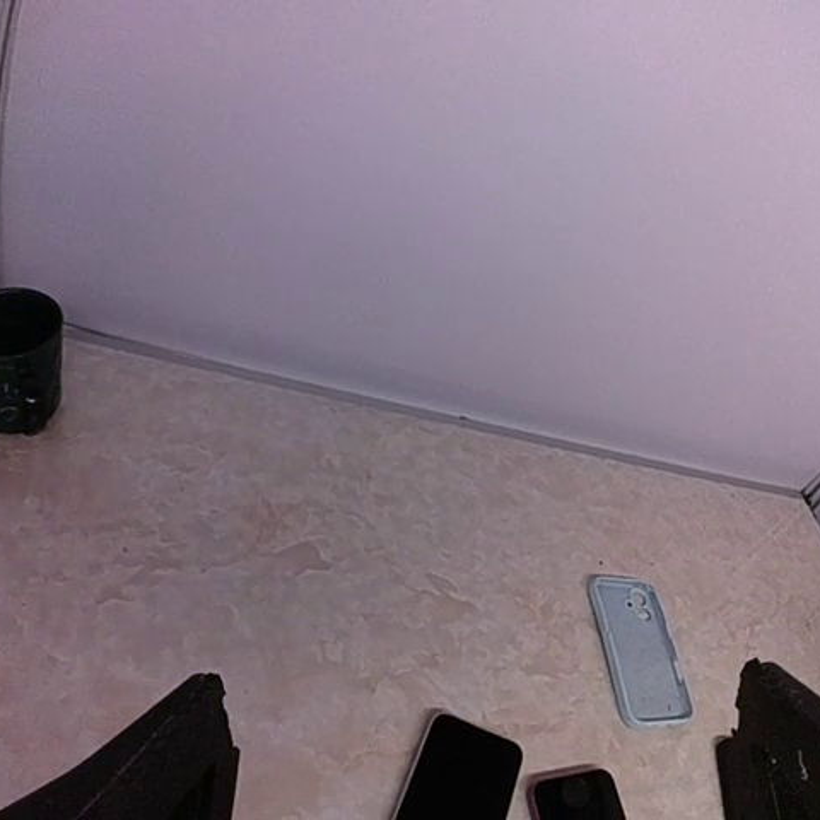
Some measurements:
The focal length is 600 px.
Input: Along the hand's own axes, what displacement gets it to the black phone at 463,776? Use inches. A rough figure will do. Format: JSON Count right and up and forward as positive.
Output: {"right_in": 0, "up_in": -11, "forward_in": 6}
